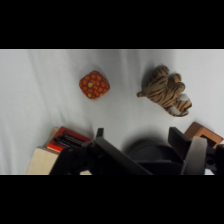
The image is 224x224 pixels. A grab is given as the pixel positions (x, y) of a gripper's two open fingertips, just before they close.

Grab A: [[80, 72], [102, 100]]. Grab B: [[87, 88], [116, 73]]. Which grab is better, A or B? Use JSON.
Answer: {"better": "A", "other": "finger_hits_object"}

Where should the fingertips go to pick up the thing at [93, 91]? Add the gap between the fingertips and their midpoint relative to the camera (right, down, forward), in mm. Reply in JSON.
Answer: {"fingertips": [[80, 95], [109, 75]], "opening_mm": 86, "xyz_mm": [-44, -69, 297]}

